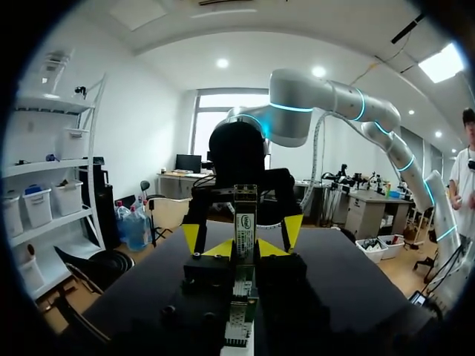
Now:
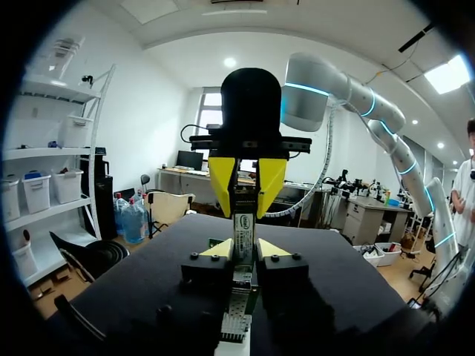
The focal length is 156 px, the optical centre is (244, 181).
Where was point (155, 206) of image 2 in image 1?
[156, 212]
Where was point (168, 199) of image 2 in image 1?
[168, 204]
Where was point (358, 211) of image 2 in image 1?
[359, 205]
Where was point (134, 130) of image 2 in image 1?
[131, 137]
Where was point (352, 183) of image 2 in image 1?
[352, 177]
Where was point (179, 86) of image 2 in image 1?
[174, 90]
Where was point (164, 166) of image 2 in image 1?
[163, 171]
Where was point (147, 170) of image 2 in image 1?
[146, 176]
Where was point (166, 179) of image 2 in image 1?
[166, 183]
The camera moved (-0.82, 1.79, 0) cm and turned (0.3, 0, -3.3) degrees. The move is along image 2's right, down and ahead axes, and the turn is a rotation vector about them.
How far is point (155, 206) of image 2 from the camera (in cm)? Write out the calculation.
Same point in image 1: (156, 212)
Lens distortion: too large to triangulate
Depth by eye ≈ 124.0 cm
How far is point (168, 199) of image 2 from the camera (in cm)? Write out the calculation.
Same point in image 1: (168, 204)
Lens distortion: too large to triangulate
Depth by eye ≈ 126.0 cm
